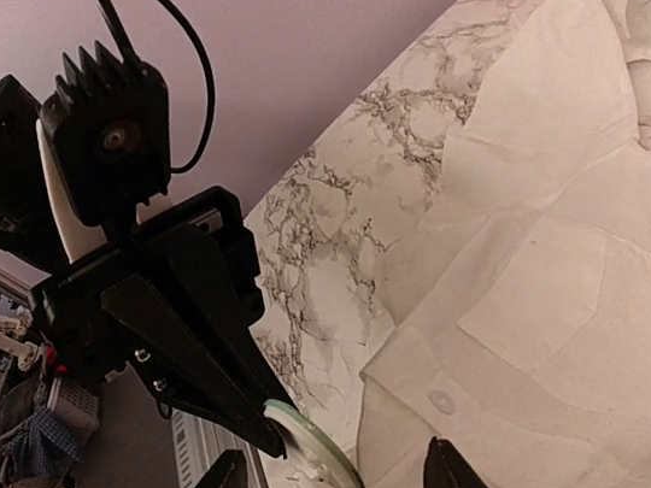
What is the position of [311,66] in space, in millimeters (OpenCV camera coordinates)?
(-23, -294, 649)

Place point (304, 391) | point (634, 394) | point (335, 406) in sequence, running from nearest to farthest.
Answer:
point (634, 394) → point (335, 406) → point (304, 391)

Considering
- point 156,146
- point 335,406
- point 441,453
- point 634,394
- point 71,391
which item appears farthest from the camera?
point 71,391

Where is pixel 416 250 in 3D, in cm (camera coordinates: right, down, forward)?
(7.9, 0.5, 35.8)

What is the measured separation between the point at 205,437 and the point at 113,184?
0.40 m

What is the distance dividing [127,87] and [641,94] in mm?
377

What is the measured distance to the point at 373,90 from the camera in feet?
1.97

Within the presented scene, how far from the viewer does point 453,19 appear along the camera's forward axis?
0.56 meters

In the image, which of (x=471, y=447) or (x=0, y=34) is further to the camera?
(x=0, y=34)

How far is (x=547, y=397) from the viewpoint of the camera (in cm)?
19.2

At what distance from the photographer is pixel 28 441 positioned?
54.7cm

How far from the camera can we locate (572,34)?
0.33m

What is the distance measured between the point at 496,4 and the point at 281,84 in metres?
0.36

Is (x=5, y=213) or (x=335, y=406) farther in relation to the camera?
(x=335, y=406)

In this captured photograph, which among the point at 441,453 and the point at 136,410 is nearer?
the point at 441,453

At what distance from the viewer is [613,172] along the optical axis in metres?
0.23

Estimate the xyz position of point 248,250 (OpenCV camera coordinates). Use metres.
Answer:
(-0.036, 0.003, 0.194)

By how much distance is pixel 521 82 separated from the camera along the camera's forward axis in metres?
0.37

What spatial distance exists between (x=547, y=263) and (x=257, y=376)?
0.18 meters

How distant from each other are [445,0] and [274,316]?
63.9cm

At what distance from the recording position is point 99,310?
0.14 meters

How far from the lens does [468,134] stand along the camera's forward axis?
1.284 ft

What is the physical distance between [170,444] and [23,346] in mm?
1011
